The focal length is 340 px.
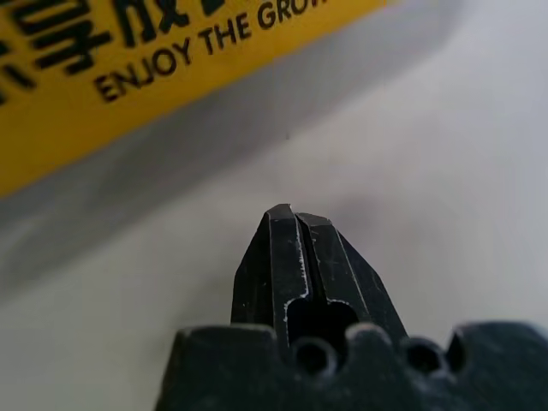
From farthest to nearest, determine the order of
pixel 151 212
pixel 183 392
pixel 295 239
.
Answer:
pixel 151 212 > pixel 295 239 > pixel 183 392

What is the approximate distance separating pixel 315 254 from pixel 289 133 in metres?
0.07

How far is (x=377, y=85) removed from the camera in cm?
13.9

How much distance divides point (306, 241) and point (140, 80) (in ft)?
0.19

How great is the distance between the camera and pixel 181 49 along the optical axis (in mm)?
86

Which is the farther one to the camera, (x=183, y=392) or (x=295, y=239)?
(x=295, y=239)

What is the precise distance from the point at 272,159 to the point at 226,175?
1.8 cm

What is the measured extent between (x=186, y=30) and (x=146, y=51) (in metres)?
0.01

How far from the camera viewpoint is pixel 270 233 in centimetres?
7.6

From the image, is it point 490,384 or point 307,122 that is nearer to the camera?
point 490,384

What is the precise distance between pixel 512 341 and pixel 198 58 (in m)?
0.09

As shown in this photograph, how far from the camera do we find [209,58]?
9.1 centimetres

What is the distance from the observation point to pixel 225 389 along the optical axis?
0.164ft

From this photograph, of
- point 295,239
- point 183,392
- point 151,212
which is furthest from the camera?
point 151,212

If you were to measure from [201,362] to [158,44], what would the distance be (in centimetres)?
7.2

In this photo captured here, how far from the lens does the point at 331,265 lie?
2.75 inches

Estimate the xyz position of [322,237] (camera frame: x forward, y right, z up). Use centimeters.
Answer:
(7.6, 1.2, -0.7)

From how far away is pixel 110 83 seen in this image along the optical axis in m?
0.08

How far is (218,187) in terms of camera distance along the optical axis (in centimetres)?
12.2

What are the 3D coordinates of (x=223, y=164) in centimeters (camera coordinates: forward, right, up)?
(12.4, -1.7, 1.5)

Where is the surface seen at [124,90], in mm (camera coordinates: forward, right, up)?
(85, -37, 29)

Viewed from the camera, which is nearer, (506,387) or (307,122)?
(506,387)

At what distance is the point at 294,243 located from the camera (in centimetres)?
7.3
